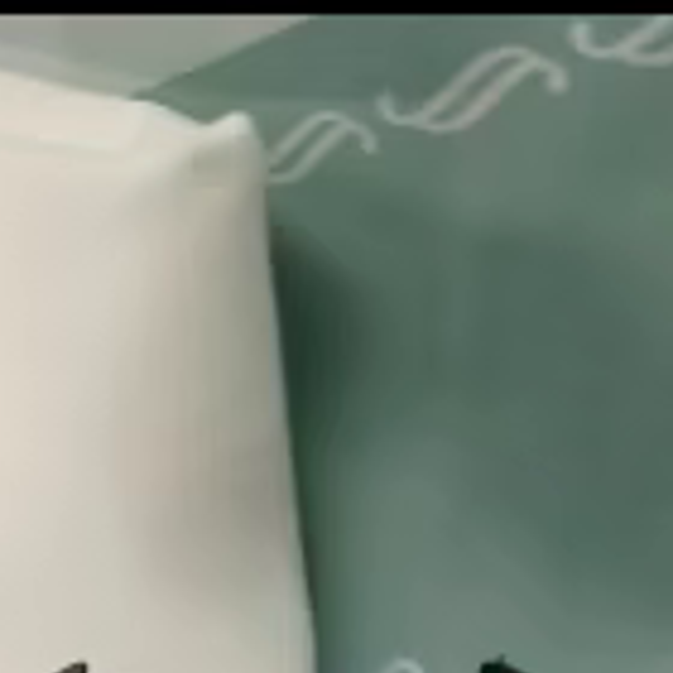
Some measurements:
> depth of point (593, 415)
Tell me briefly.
Point (593, 415) lies at roughly 16.3 cm from the camera.
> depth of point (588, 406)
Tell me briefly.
Point (588, 406) lies at roughly 16.4 cm from the camera.
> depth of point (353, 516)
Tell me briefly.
Point (353, 516) lies at roughly 19.5 cm from the camera.
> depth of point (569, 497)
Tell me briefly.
Point (569, 497) lies at roughly 16.8 cm from the camera.
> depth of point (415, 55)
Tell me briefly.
Point (415, 55) lies at roughly 17.2 cm from the camera.
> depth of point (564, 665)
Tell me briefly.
Point (564, 665) lies at roughly 17.2 cm from the camera.
